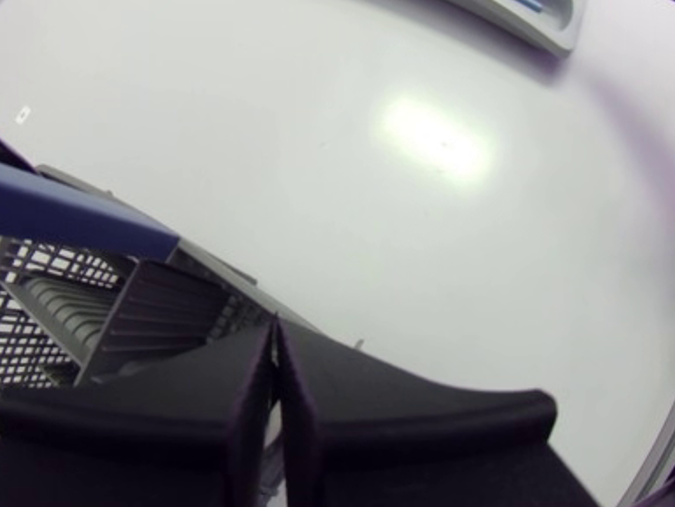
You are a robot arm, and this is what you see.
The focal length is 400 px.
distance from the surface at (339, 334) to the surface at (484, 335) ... 89 mm
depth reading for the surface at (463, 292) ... 233 mm
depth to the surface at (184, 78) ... 270 mm
